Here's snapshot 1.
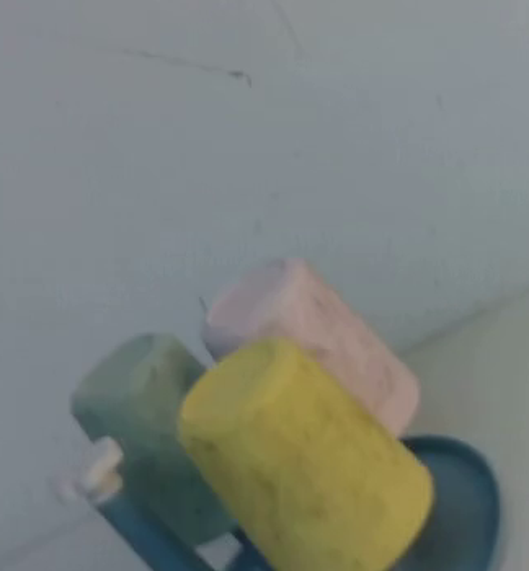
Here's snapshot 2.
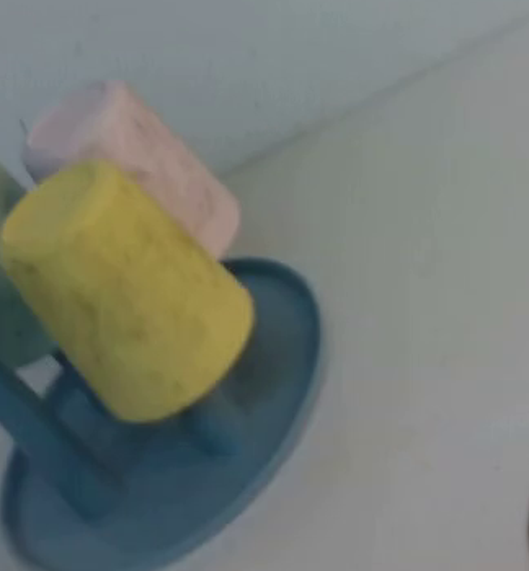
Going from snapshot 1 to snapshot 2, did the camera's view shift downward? yes
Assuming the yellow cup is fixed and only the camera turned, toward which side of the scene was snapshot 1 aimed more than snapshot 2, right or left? left
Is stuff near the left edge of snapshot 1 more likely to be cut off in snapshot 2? yes
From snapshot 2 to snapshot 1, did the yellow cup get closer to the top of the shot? no
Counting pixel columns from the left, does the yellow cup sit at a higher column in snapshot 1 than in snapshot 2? yes
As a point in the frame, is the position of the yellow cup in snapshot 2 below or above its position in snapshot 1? above
